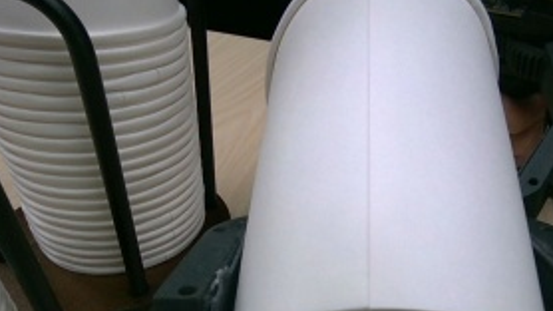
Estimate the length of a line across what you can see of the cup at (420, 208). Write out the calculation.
Real size ≈ 4.8 cm
Opposite edges: (251, 208), (522, 208)
Apparent size = 522 - 251 = 271 px
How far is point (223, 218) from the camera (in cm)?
22.4
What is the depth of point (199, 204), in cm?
20.9
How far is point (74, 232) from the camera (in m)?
0.17
